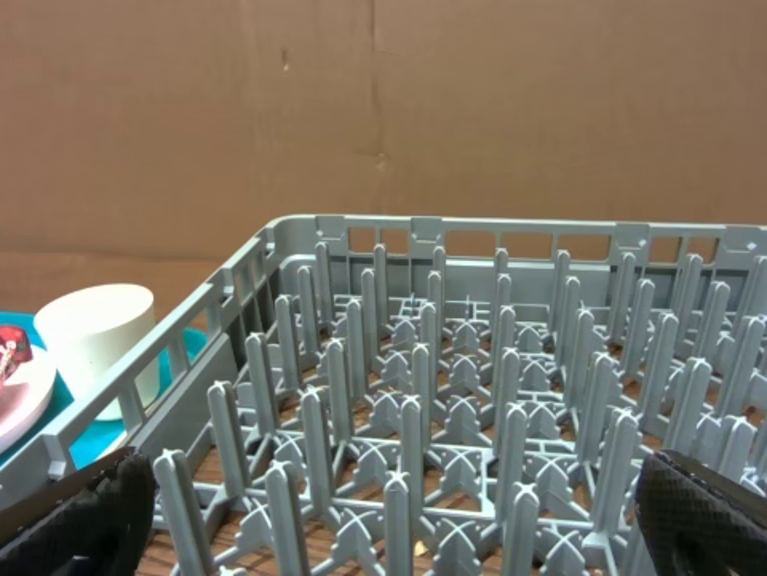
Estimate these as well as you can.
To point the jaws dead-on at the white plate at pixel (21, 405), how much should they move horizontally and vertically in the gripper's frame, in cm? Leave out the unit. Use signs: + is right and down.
[-28.0, 16.9]
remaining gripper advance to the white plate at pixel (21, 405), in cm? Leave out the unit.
23.8
